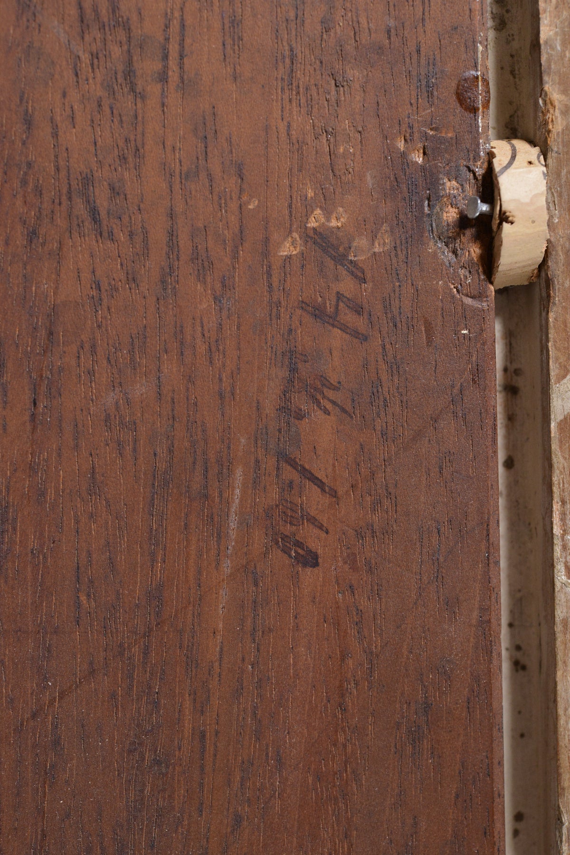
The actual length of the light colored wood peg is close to 2.4cm.
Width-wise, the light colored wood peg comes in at 0.9cm.
